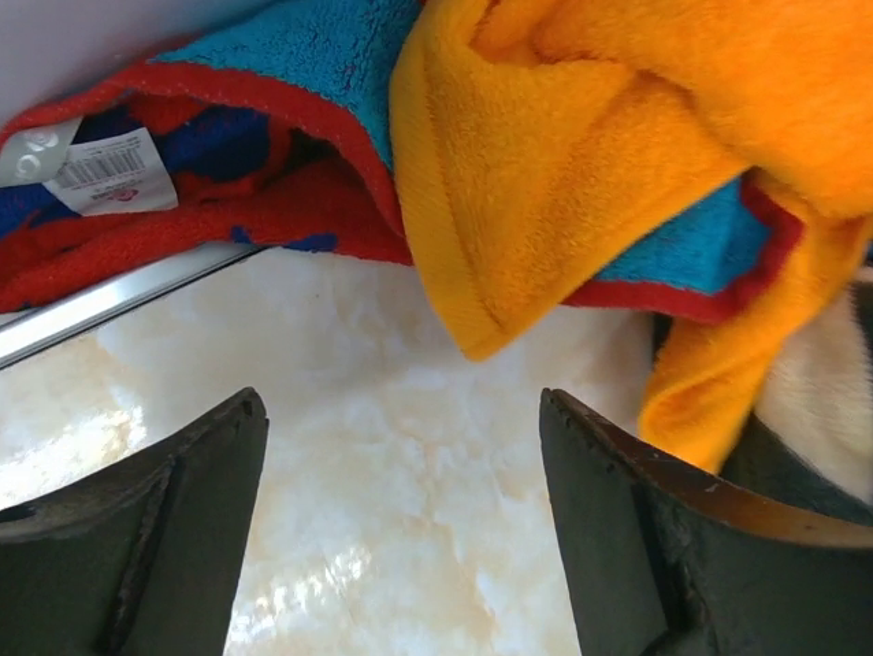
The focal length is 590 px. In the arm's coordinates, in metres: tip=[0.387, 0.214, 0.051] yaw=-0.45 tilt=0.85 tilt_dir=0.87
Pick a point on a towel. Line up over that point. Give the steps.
Towel: at (586, 110)
Going straight down, the gripper lands at: (372, 386)
Offset right in the image ≈ 0.040 m
Offset up in the image ≈ 0.071 m
Image right, in the arm's axes = (cos(yaw), sin(yaw)) = (cos(-0.45), sin(-0.45)) = (0.900, -0.435)
Image up, in the arm's axes = (-sin(yaw), cos(yaw)) = (0.435, 0.900)
Move = offset right × image right + offset up × image up = 0.040 × (0.900, -0.435) + 0.071 × (0.435, 0.900) = (0.067, 0.046) m
Target = tip + move = (0.387, 0.214) + (0.067, 0.046) = (0.454, 0.260) m
Distance to move = √(0.067² + 0.046²) = 0.081 m
Already lined up (within 0.02 m)? 0.081 ≥ 0.02, so no
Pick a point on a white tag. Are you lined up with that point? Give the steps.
White tag: at (111, 181)
Going straight down, the gripper lands at: (372, 386)
Offset right in the image ≈ -0.073 m
Offset up in the image ≈ 0.058 m
Image right, in the arm's axes = (cos(yaw), sin(yaw)) = (cos(-0.45), sin(-0.45)) = (0.900, -0.435)
Image up, in the arm's axes = (-sin(yaw), cos(yaw)) = (0.435, 0.900)
Move = offset right × image right + offset up × image up = -0.073 × (0.900, -0.435) + 0.058 × (0.435, 0.900) = (-0.040, 0.084) m
Target = tip + move = (0.387, 0.214) + (-0.040, 0.084) = (0.347, 0.298) m
Distance to move = √((-0.040)² + 0.084²) = 0.093 m
Lined up (within 0.02 m)? 0.093 ≥ 0.02, so no
